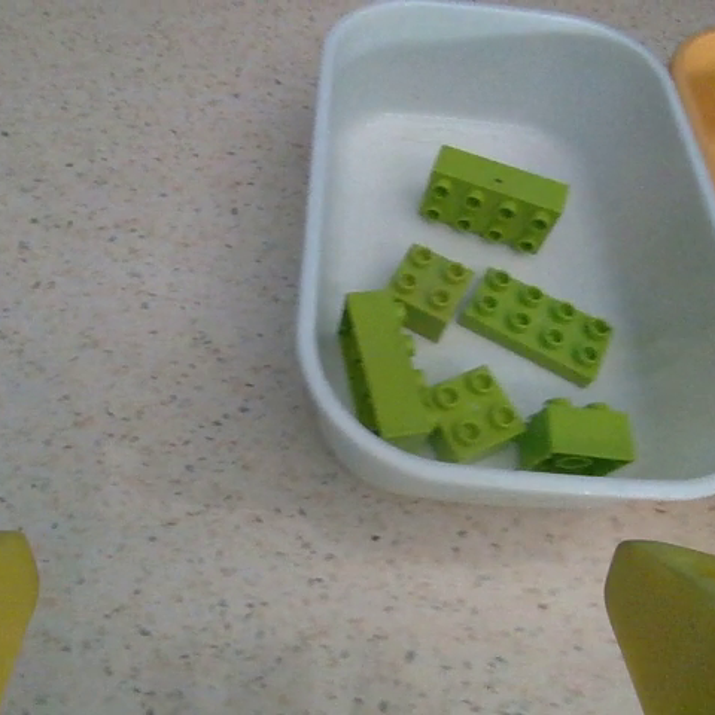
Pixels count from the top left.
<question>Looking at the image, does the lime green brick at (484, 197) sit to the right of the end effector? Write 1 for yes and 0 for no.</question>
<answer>1</answer>
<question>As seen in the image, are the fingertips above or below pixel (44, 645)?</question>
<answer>In the image, the fingertips are above pixel (44, 645).</answer>
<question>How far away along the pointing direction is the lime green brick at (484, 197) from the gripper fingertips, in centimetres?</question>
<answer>Something like 21.1 cm.</answer>
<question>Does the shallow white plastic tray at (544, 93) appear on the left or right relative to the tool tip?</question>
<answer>I'm going with right.</answer>
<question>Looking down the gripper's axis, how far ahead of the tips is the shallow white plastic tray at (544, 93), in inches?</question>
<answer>That'd be 10.8 in.</answer>
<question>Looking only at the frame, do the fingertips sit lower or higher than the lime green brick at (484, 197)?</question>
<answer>In the frame, the fingertips appear lower than the lime green brick at (484, 197).</answer>
